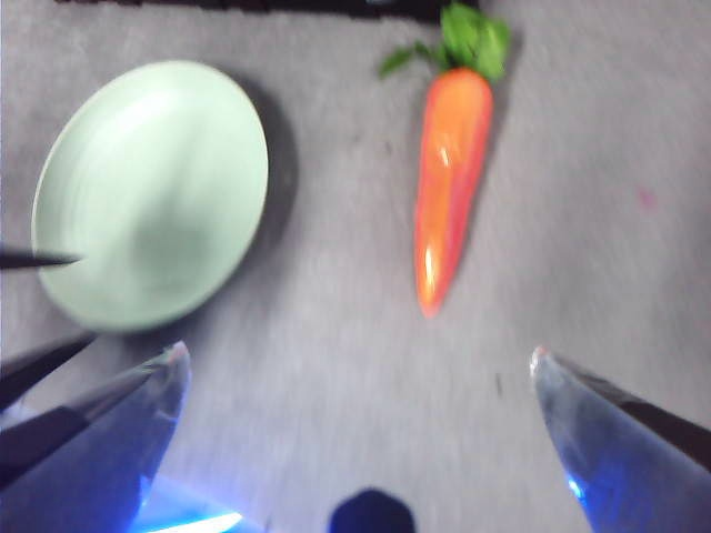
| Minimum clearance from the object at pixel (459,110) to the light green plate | 3.5 inches |
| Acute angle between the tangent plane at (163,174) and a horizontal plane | 1° |
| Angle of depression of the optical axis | 69° |
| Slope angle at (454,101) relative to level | 8° |
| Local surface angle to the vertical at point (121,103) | 36° |
